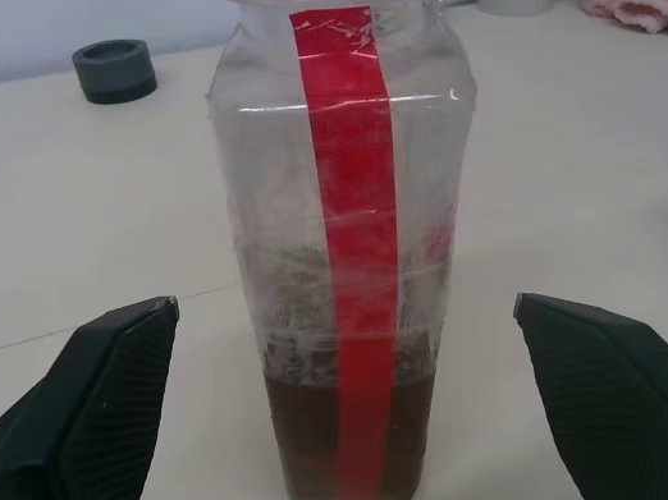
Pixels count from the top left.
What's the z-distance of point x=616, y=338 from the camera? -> 3.0 inches
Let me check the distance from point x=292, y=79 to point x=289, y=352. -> 2.3 inches
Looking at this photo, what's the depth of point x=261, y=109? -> 3.4 inches
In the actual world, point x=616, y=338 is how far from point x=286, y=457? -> 3.8 inches
